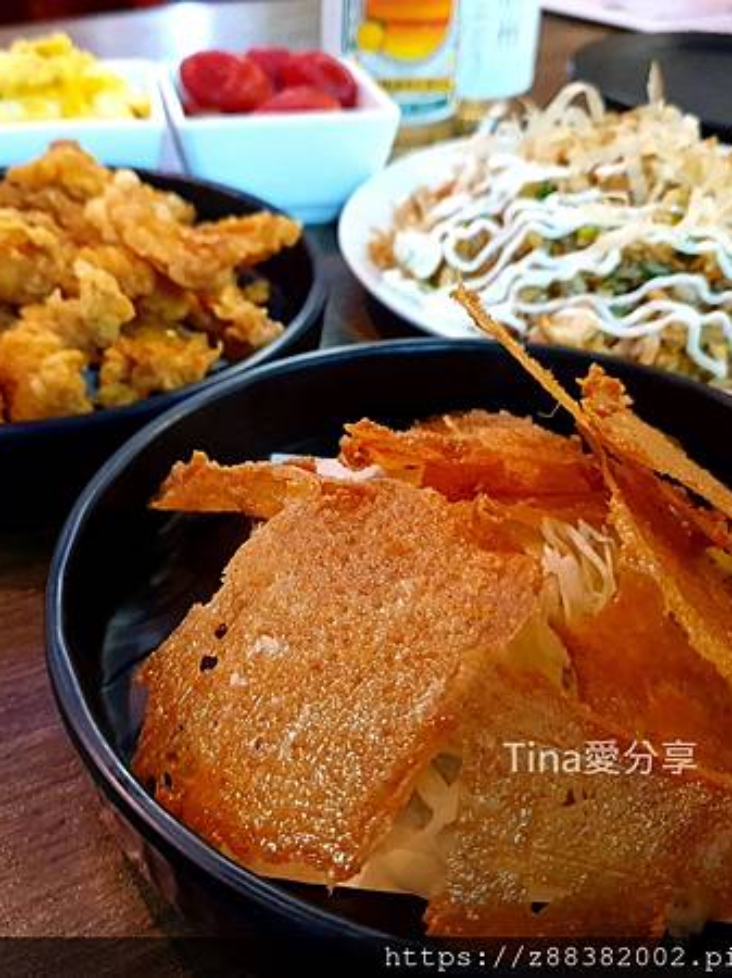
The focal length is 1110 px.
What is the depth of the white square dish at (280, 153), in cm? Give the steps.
Opposite edges: (170, 128), (399, 128)
True size ~ 8.8 cm
Size in pixels = 399 - 170 = 229 px
Distance from the camera = focal length * true size / size in pixels = 1110 * 8.8 / 229 = 42.7 cm
